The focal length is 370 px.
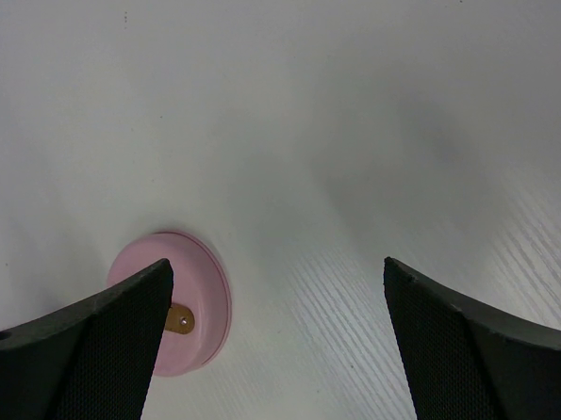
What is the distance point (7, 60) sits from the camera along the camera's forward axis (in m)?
0.373

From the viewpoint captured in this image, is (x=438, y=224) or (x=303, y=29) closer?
(x=438, y=224)

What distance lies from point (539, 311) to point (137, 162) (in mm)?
286

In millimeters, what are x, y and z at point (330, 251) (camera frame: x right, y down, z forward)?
(31, 26, 228)

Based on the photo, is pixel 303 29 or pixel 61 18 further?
pixel 61 18

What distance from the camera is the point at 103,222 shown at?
0.316 metres

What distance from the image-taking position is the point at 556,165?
178 mm

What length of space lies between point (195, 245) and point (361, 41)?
0.567 ft

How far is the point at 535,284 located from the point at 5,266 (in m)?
0.464

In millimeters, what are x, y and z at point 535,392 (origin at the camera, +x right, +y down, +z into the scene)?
(42, 30, 60)

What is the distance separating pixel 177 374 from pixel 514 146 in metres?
0.254

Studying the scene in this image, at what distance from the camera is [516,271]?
0.609ft

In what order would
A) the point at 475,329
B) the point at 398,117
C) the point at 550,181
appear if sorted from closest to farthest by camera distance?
the point at 475,329 → the point at 550,181 → the point at 398,117

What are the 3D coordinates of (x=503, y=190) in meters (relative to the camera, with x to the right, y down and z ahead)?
(0.114, -0.010, 0.188)

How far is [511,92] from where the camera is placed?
0.608ft

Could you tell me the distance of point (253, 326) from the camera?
25.3cm

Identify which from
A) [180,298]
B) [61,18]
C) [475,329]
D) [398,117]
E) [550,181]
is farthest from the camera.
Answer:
[61,18]

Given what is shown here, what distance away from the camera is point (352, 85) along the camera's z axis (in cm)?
22.1

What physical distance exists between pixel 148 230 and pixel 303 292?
0.452 ft

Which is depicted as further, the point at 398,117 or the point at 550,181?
the point at 398,117

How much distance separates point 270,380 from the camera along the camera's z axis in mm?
248

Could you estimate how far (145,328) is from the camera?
11.8cm

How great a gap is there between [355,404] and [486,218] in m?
0.134
